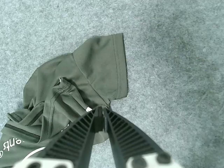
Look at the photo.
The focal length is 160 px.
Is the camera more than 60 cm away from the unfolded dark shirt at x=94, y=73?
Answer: no
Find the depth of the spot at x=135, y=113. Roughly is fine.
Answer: approximately 28 cm
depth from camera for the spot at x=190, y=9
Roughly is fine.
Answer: approximately 26 cm
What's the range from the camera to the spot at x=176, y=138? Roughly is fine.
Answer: approximately 27 cm
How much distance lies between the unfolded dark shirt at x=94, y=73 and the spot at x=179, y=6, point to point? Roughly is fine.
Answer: approximately 18 cm
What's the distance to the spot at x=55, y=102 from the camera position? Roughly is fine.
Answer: approximately 27 cm
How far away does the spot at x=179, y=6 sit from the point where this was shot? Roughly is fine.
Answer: approximately 26 cm
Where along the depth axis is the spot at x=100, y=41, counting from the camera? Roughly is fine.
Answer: approximately 28 cm
